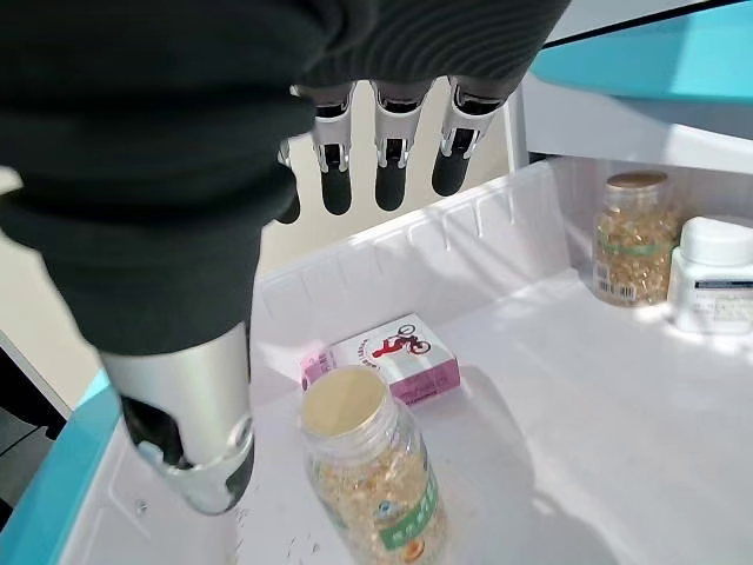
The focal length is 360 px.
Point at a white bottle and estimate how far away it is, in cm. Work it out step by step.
Pixel: (713, 277)
Edges: (710, 218), (710, 333)
Size in the image = 333 - 218 = 115 px
Actual size ~ 7.0 cm
Distance = focal length * actual size / size in the image = 360 * 7.0 / 115 = 21.9 cm
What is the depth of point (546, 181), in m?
0.291
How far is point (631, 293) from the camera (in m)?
0.263
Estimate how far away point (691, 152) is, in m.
0.194
